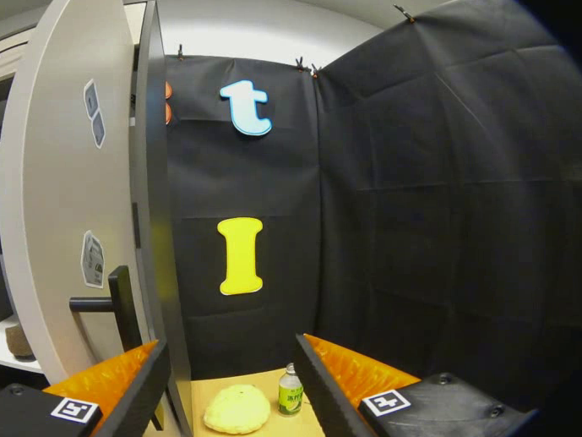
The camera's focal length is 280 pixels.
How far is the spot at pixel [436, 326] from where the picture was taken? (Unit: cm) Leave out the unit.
63.4
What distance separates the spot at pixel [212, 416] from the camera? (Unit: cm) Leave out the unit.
51.8
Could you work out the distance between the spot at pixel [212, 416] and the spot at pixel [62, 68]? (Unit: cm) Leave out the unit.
83.2
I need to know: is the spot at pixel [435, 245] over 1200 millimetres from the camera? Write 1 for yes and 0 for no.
0
